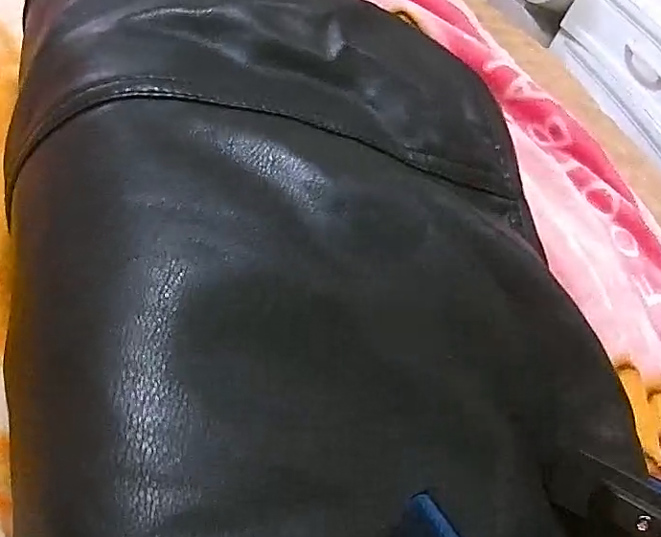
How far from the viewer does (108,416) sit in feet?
0.34

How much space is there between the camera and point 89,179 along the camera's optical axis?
5.39 inches

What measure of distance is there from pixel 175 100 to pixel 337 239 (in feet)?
0.20

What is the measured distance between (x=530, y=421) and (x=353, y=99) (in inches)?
4.62

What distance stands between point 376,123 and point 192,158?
7.2 centimetres

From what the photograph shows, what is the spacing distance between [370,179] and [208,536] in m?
0.11

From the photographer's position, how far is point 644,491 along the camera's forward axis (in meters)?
0.15

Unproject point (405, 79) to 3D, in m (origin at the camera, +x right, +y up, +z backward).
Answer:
(0.031, 0.070, -0.215)

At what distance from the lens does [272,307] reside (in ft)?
0.44

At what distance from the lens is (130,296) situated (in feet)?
0.39

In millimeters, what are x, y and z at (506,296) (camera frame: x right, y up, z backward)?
(56, -7, -182)

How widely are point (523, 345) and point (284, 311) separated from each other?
86mm

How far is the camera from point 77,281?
0.399ft

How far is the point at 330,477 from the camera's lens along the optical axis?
11.9 centimetres

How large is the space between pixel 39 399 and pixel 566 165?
0.47m

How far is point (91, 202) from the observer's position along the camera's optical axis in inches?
5.24

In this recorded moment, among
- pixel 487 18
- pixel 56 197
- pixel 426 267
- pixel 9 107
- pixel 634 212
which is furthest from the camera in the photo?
pixel 487 18

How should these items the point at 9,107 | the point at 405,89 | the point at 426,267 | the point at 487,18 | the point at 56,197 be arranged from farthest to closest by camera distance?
the point at 487,18
the point at 9,107
the point at 405,89
the point at 426,267
the point at 56,197

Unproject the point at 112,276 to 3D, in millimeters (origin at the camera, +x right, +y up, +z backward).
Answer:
(-47, -1, -122)

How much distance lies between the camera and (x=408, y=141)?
0.20 metres

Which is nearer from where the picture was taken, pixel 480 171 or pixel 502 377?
pixel 502 377

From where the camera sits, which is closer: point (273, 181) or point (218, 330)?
point (218, 330)

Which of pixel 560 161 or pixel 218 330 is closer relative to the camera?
pixel 218 330
